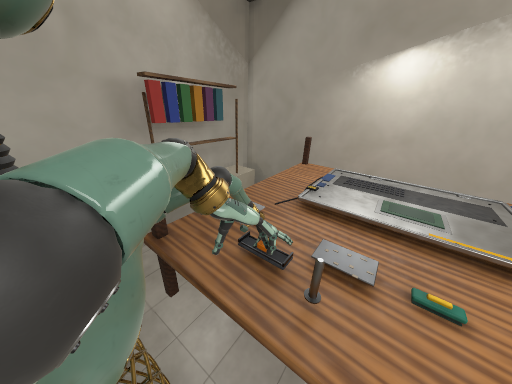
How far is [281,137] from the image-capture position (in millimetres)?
2466

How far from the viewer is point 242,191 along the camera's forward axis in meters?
0.609

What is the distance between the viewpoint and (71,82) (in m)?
1.235

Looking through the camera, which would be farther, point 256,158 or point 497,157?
point 256,158

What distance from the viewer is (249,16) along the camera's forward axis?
2229 millimetres

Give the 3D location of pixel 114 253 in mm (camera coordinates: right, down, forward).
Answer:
(-58, 25, 77)

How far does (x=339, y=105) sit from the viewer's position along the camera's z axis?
1.958 metres

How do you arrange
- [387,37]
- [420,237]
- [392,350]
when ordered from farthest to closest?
[387,37] > [420,237] > [392,350]

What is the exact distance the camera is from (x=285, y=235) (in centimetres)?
75.5

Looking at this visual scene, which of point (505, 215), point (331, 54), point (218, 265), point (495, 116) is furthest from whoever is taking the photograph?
point (331, 54)

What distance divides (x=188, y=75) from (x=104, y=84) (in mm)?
737

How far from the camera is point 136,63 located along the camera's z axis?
1485 mm

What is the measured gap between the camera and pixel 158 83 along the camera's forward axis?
1.431 m

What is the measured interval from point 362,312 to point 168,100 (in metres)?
1.781

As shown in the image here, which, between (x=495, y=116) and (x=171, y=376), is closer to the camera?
(x=171, y=376)

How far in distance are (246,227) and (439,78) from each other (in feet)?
6.470

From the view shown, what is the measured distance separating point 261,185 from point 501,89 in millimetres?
1819

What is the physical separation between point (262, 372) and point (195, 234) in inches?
33.28

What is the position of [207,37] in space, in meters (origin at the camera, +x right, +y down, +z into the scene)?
(-0.484, -1.543, 1.892)

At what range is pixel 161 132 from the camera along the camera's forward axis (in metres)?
1.783

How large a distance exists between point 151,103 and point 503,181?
9.055 ft

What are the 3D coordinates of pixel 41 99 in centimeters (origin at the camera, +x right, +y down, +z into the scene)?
(-130.8, -56.4, 115.5)

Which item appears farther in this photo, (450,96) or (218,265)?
(450,96)
